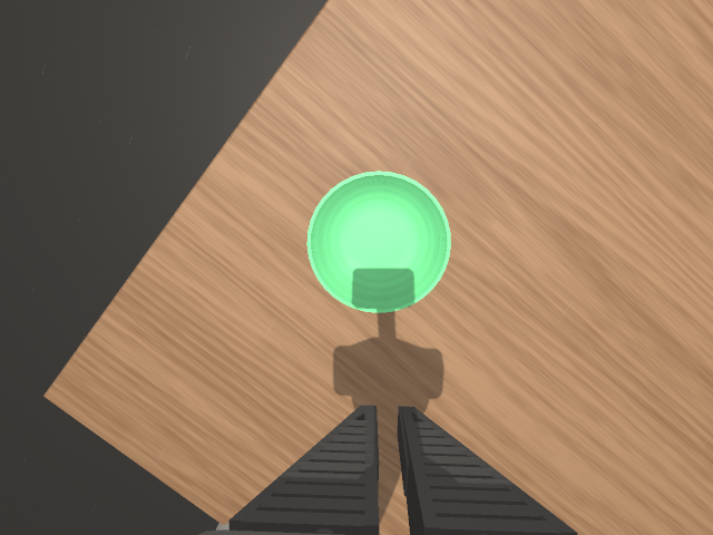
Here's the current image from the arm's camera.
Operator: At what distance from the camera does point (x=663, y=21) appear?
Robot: Approximately 32.5 cm
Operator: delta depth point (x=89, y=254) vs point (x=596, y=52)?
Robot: Approximately 106.0 cm
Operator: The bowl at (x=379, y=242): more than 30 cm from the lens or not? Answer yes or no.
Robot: Yes
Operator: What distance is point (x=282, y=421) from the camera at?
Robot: Approximately 43.3 cm
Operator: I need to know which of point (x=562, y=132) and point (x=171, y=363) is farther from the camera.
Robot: Point (x=171, y=363)
